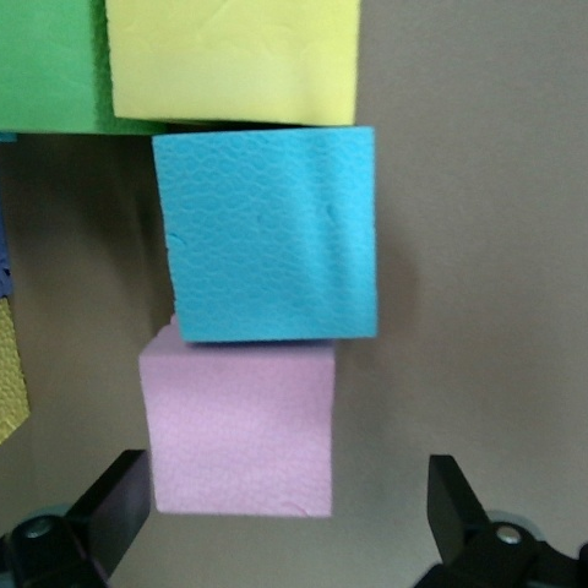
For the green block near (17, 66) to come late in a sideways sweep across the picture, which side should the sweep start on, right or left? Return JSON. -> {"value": "right"}
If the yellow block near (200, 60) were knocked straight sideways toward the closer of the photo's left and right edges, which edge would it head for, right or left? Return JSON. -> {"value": "left"}
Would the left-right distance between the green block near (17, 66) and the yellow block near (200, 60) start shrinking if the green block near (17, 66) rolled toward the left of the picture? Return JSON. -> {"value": "no"}
